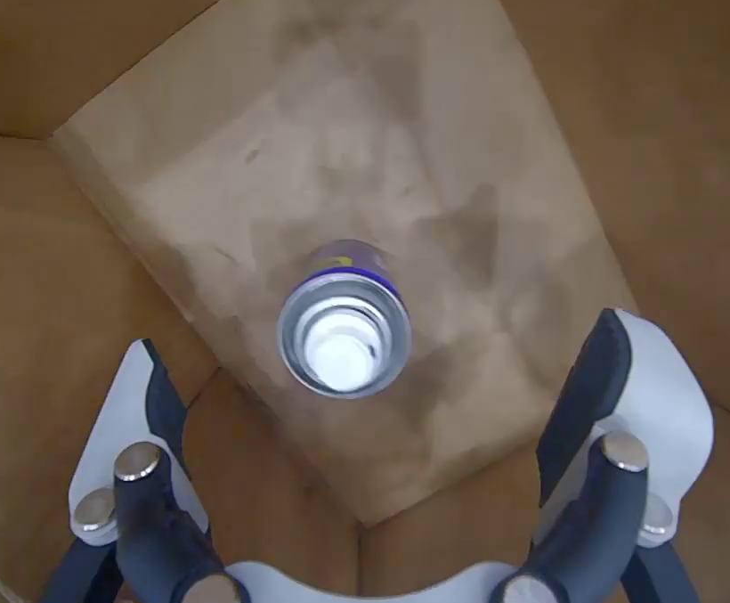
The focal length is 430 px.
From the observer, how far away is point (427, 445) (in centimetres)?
27.0

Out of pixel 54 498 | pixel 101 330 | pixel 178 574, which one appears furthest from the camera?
pixel 101 330

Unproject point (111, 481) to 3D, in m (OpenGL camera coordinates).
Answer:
(-0.050, -0.036, -0.087)

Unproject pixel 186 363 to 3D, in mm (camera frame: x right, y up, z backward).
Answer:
(-93, -34, -228)

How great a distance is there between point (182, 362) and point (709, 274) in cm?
24.2

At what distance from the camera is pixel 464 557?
8.85 inches

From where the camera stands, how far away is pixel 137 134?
21.6 cm

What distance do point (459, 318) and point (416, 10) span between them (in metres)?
0.16

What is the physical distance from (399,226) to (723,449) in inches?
7.13

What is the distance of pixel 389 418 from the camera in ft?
0.86

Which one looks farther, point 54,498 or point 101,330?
point 101,330

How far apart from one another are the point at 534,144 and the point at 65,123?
235 mm

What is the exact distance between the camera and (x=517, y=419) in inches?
10.39

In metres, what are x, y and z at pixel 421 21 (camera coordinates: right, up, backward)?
(0.025, 0.131, -0.198)

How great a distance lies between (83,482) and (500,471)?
232 millimetres

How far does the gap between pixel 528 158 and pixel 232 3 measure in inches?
6.34

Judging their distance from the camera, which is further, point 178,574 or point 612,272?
point 612,272

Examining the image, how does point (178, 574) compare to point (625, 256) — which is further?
point (625, 256)

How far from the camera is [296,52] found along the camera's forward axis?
203 millimetres

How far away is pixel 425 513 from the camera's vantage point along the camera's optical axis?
0.27 meters

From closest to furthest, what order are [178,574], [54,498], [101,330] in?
[178,574], [54,498], [101,330]

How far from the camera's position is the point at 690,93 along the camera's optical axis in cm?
12.1

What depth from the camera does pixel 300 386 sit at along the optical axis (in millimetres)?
258
